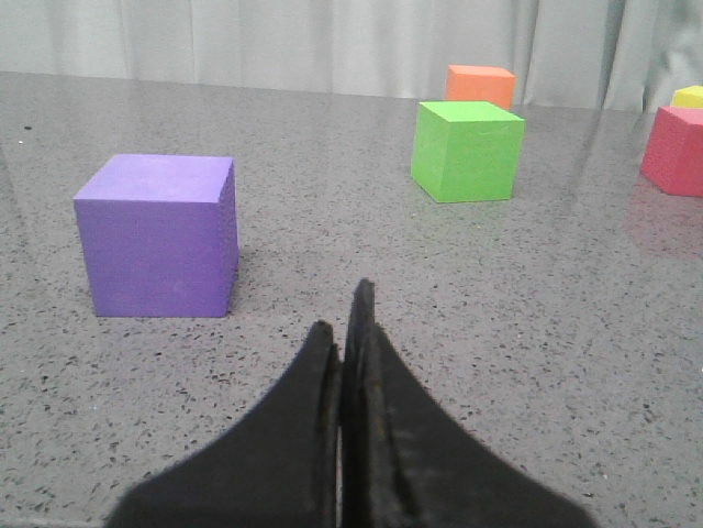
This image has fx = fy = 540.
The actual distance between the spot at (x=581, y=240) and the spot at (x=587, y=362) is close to 135 mm.
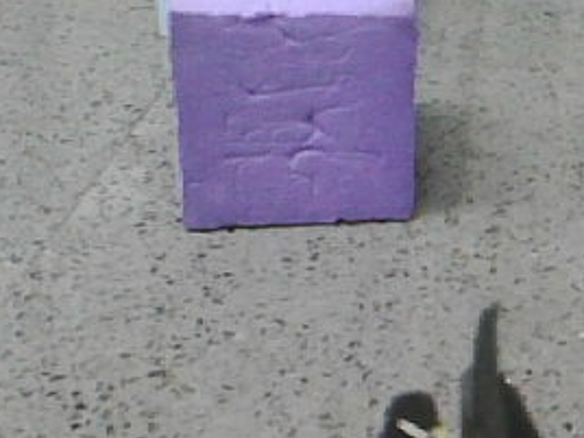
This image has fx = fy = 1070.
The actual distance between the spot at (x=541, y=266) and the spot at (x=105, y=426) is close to 108 mm.
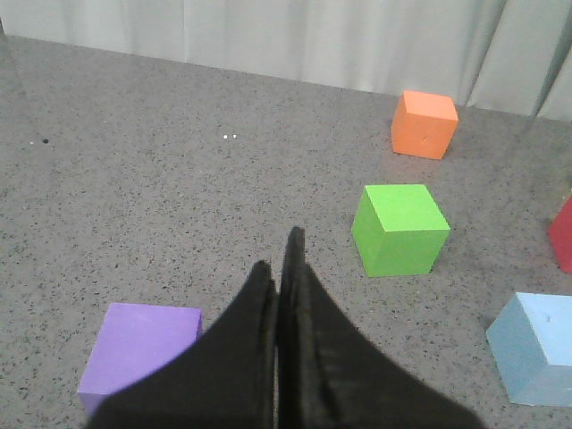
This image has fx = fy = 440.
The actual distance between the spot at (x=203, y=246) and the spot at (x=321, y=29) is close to 390 mm.
